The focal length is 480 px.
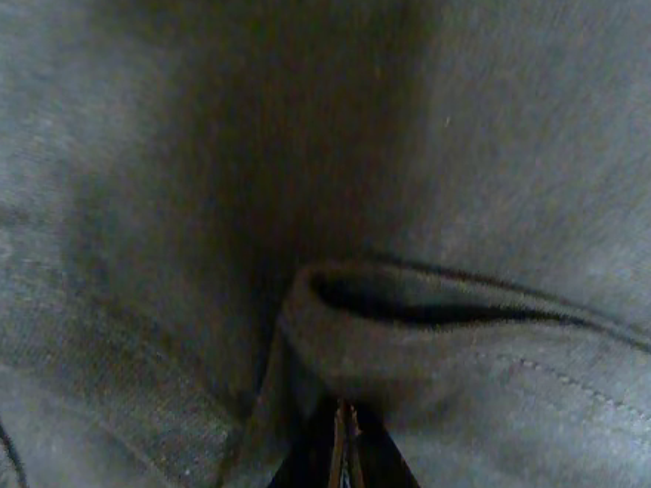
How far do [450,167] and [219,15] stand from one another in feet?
0.155

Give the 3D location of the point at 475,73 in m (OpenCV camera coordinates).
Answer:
(0.025, -0.029, 0.080)

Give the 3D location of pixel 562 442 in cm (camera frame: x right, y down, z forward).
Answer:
(4.9, 4.1, 9.5)

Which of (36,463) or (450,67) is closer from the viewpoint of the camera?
(450,67)

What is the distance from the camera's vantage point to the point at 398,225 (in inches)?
3.50

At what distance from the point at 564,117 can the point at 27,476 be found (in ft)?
0.468

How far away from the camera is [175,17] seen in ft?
0.272

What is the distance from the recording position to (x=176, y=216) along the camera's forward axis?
9.4 centimetres

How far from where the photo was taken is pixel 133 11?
0.274 ft

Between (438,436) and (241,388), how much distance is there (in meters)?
0.043

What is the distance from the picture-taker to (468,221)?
8.7cm

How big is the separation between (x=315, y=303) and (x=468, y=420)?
40 millimetres

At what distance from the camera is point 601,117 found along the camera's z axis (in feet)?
0.264

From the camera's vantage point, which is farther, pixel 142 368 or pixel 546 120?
pixel 142 368

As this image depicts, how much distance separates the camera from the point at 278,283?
9.6cm

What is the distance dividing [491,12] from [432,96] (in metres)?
0.016

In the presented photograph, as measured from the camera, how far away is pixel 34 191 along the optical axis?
0.312 ft

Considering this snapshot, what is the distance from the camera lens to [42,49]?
87 millimetres

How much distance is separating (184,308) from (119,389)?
0.025 meters

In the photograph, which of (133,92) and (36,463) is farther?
(36,463)

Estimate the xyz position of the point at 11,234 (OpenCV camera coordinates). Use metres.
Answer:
(-0.062, -0.002, 0.098)
